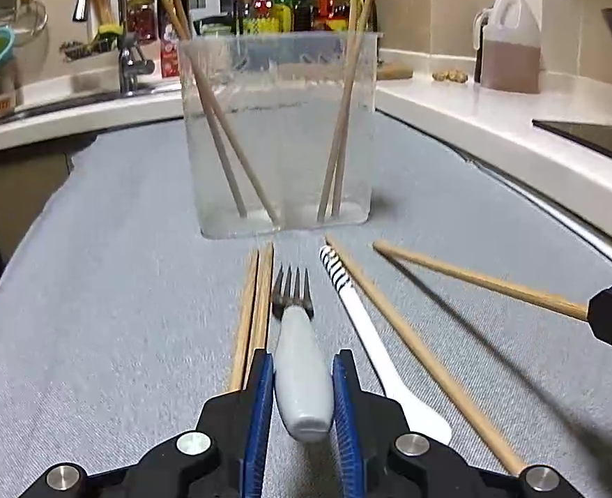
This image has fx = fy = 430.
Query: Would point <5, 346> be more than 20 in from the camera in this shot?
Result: nope
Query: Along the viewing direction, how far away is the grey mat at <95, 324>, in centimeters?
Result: 23.5 cm
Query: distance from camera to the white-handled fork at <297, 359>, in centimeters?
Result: 12.8 cm
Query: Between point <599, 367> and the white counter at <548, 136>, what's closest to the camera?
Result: point <599, 367>
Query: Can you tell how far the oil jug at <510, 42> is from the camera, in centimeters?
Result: 74.6 cm
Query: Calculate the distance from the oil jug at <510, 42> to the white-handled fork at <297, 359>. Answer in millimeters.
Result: 885 mm
